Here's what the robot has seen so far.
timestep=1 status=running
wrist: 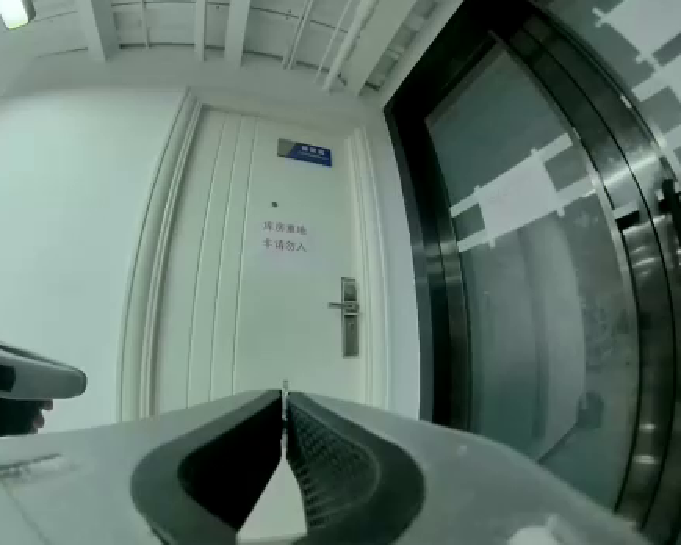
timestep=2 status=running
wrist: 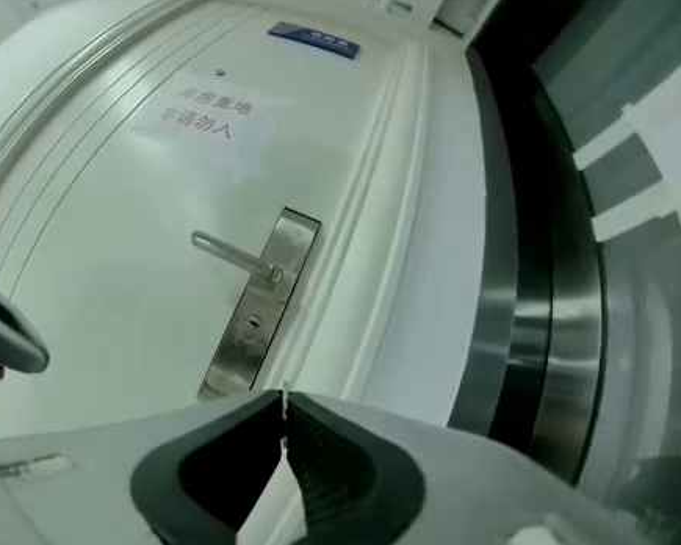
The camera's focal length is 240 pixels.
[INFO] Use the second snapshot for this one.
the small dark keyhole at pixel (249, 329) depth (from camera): 0.312 m
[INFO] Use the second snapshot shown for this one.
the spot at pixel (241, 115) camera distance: 0.405 m
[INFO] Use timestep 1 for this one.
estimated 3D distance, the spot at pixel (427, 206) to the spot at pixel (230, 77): 1.283 m
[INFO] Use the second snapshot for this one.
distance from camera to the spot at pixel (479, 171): 0.530 m
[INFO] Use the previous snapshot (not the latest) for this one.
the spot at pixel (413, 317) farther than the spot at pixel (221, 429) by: 1.045 m
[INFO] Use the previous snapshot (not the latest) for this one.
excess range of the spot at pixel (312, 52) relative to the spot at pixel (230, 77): 0.193 m
